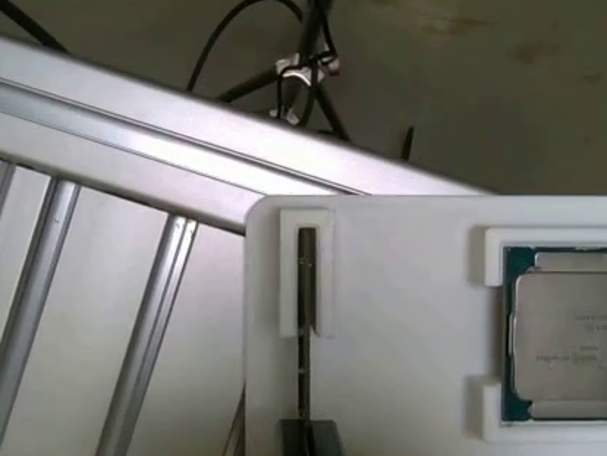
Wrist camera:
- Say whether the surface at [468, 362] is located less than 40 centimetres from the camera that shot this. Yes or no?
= Yes
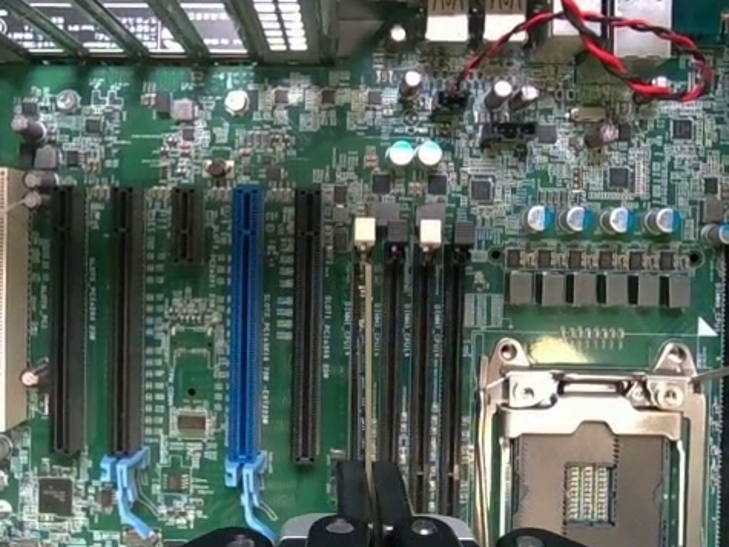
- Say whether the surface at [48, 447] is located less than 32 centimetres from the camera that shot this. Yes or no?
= Yes
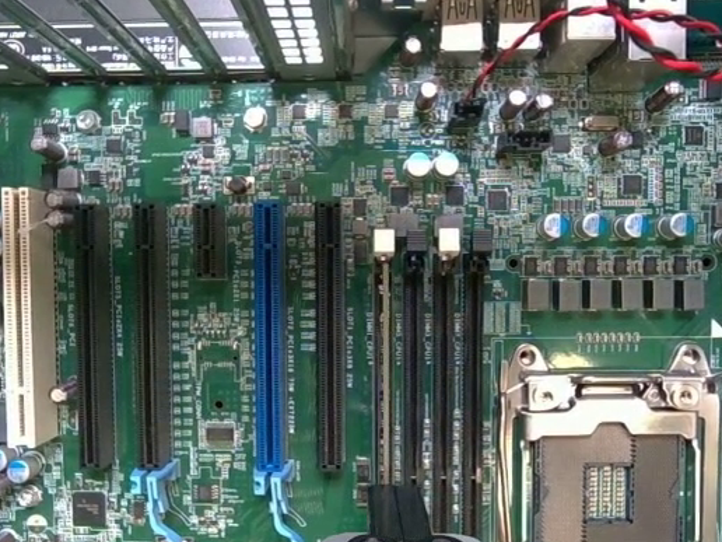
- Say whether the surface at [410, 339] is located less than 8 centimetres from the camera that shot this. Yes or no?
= No
